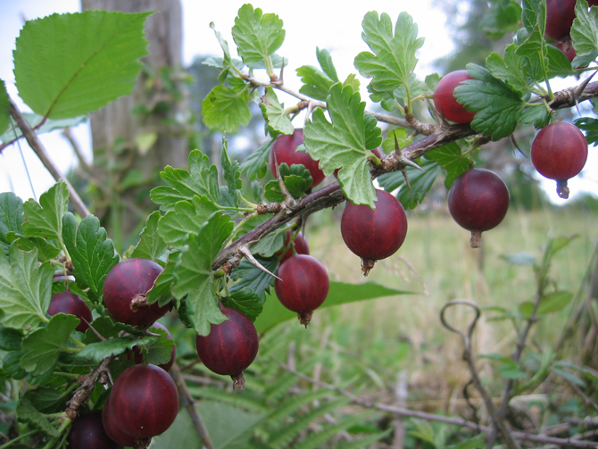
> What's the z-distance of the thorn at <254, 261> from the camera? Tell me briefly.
106 mm or so.
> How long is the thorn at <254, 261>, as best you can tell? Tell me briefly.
11 mm or so.
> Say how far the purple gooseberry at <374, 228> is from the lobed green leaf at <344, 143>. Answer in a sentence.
I'd say 20 mm.
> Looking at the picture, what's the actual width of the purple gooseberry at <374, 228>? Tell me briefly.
Best guess: 15 mm.
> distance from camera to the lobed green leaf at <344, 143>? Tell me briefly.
Approximately 109 mm.
